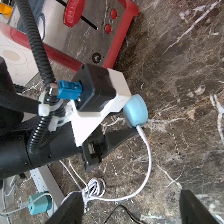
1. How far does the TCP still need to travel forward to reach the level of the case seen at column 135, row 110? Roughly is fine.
About 13 cm.
